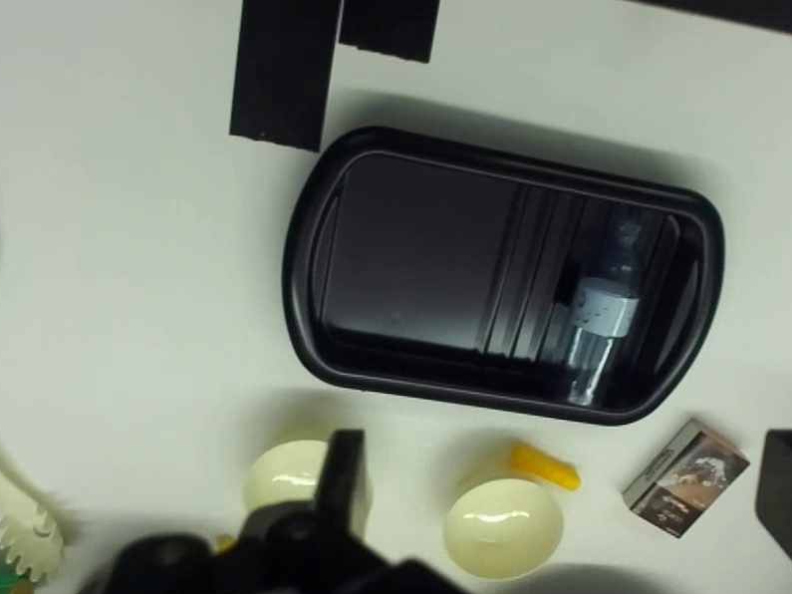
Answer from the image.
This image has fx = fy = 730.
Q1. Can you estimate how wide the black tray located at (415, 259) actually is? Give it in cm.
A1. 14.9

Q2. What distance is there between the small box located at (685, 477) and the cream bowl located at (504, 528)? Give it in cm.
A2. 12.6

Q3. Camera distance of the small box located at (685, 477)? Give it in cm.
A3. 48.6

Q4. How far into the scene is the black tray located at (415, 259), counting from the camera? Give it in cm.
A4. 42.7

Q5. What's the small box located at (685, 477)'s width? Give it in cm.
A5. 4.8

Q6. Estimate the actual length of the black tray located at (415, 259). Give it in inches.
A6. 9.8

